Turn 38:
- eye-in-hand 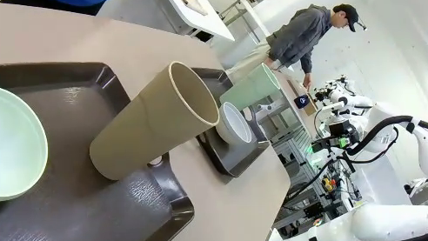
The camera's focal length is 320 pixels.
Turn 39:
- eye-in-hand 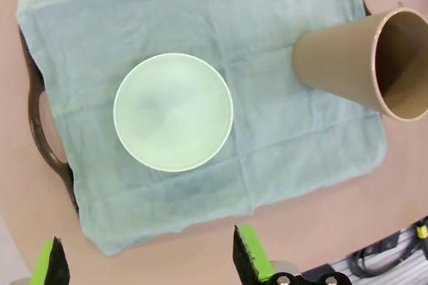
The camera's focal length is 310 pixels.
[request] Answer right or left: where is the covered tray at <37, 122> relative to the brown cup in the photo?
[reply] left
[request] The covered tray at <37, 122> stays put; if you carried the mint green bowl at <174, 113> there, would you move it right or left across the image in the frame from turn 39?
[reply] left
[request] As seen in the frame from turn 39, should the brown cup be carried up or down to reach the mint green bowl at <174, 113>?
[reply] down
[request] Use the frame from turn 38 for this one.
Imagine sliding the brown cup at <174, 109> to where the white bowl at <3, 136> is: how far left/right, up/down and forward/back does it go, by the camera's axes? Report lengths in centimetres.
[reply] left: 18.4cm; down: 2.7cm; back: 4.3cm
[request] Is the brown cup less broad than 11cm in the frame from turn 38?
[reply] yes
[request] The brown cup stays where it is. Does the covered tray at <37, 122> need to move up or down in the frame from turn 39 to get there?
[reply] up
